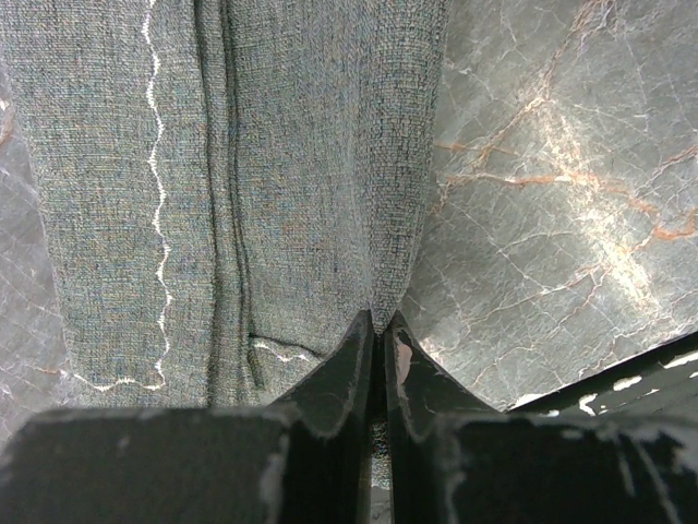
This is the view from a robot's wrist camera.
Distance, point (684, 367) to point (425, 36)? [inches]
About 6.2 in.
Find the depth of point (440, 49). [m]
About 0.132 m.
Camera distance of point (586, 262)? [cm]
About 16.9 cm.
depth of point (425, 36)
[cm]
About 13.0 cm.
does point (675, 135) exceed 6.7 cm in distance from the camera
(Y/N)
Y.
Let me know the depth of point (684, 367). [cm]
About 17.3 cm.
